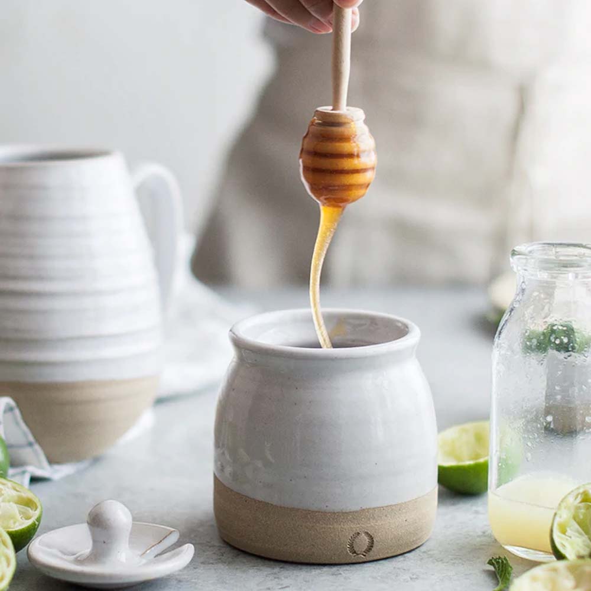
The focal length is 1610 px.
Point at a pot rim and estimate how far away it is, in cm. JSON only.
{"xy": [318, 352], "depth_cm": 73.8}
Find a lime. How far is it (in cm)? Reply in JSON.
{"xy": [464, 458], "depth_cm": 87.9}
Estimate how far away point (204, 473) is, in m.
0.898
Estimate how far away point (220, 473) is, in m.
0.774
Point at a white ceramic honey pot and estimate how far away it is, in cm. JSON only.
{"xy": [325, 439], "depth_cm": 74.1}
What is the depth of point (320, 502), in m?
0.741
